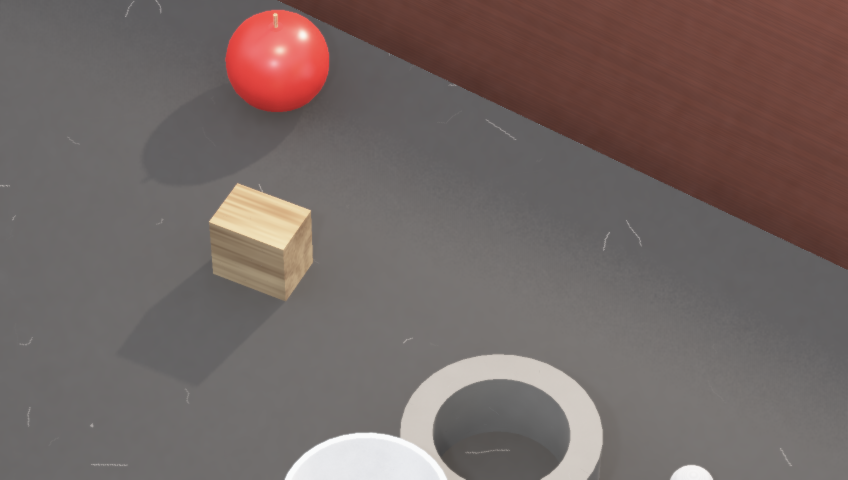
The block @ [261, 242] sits 1.56 m from the camera.
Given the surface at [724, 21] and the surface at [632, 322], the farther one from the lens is the surface at [724, 21].
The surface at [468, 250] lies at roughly 1.61 m from the camera.
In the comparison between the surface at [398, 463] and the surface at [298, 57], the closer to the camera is the surface at [398, 463].
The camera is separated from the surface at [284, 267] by 1.56 m.
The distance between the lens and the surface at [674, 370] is 1.55 m.
